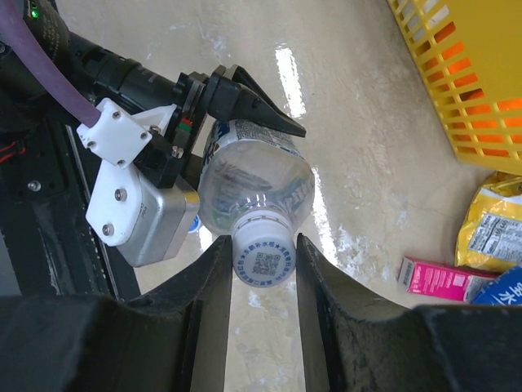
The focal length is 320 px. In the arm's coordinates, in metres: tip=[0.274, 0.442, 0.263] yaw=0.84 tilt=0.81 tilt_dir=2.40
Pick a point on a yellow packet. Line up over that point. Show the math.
Yellow packet: pixel (490, 234)
Going straight down, the gripper lands at: (264, 239)
Error right in the image ≈ 0.262 m
Error up in the image ≈ -0.036 m
Image right, in the arm's axes = (cos(yaw), sin(yaw)) = (cos(0.84), sin(0.84)) = (0.667, 0.745)
Image up, in the arm's axes = (-sin(yaw), cos(yaw)) = (-0.745, 0.667)
Move = error right * image right + error up * image up = 0.262 * (0.667, 0.745) + (-0.036) * (-0.745, 0.667) = (0.202, 0.171) m
Goal = tip + move = (0.274, 0.442) + (0.202, 0.171) = (0.476, 0.613) m
Length of the move = sqrt(0.202^2 + 0.171^2) = 0.265 m
Lined up to begin with (within 0.02 m)? 0.265 >= 0.02, so no
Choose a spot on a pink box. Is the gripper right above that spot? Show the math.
Pink box: pixel (426, 278)
Going straight down, the gripper lands at: (264, 239)
Error right in the image ≈ 0.189 m
Error up in the image ≈ -0.087 m
Image right, in the arm's axes = (cos(yaw), sin(yaw)) = (cos(0.84), sin(0.84)) = (0.667, 0.745)
Image up, in the arm's axes = (-sin(yaw), cos(yaw)) = (-0.745, 0.667)
Move = error right * image right + error up * image up = 0.189 * (0.667, 0.745) + (-0.087) * (-0.745, 0.667) = (0.191, 0.083) m
Goal = tip + move = (0.274, 0.442) + (0.191, 0.083) = (0.465, 0.525) m
Length of the move = sqrt(0.191^2 + 0.083^2) = 0.208 m
Lined up (within 0.02 m)? 0.208 >= 0.02, so no
